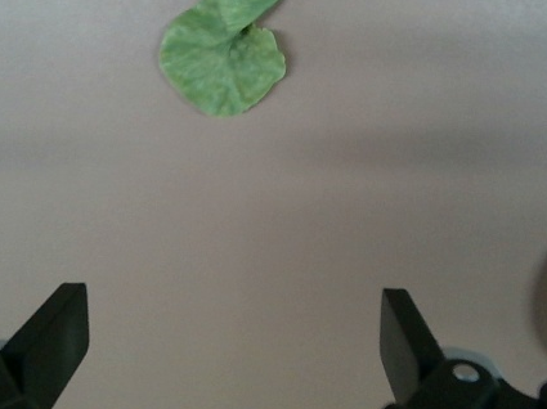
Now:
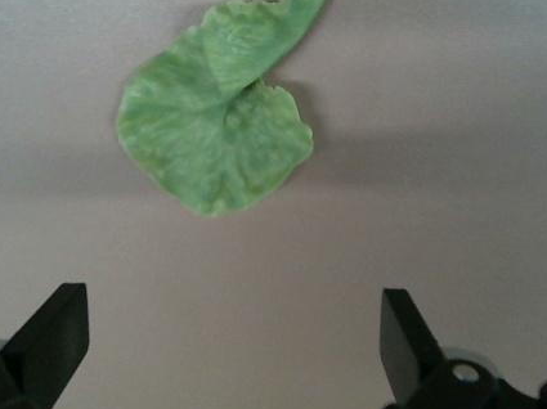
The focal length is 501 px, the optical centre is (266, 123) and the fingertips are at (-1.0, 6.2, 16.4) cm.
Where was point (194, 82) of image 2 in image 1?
[210, 28]
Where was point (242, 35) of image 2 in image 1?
out of view
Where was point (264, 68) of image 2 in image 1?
[256, 16]
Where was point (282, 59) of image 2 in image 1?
[267, 13]
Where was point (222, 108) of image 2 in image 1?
[227, 44]
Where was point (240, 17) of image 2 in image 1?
out of view
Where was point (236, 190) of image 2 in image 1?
[235, 100]
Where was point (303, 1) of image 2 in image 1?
out of view
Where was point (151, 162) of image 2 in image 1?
[179, 81]
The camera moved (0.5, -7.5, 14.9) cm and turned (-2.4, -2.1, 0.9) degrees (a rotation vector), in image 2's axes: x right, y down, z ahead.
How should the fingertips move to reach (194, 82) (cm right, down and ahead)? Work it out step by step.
Match in image 1: (210, 28)
Lens distortion: small
With the camera's turn undone = (210, 28) rotated by (2.4, 2.1, -0.9) degrees = (226, 7)
Parallax in y = 7 - 82 = -75 px
Pixels from centre = 7 - 123 = -116 px
Depth = (focal length · move down - pixels from centre · move ahead) / parallax = (501 · (-7.5) - (-116) · 14.9) / (-75) = (-3757.5 - (-1728.4)) / (-75) = -2029.1 / (-75) = 27.1 cm
Right of the camera = (x - centre x) · depth / focal length = (194 - 266) · 27.1 / 501 = -3.9 cm
Down from the camera = (y - centre y) · depth / focal length = (82 - 123) · 27.1 / 501 = -2.2 cm
From the fingertips = (right, down, depth) - fingertips = (-3.9, -2.2, 27.1) - (-1.0, 6.2, 16.4) = (-2.9, -8.4, 10.7) cm
Between the fingers? no
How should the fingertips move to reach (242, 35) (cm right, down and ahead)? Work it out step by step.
Match in image 1: out of view, so can't triangulate
Estimated depth ≈ 24.7 cm
Right of the camera = (x - centre x) · depth / focal length = (242 - 266) · 24.7 / 501 = -1.2 cm
Down from the camera = (y - centre y) · depth / focal length = (35 - 123) · 24.7 / 501 = -4.3 cm
From the fingertips = (right, down, depth) - fingertips = (-1.2, -4.3, 24.7) - (-1.0, 6.2, 16.4) = (-0.2, -10.5, 8.3) cm
Between the fingers? no
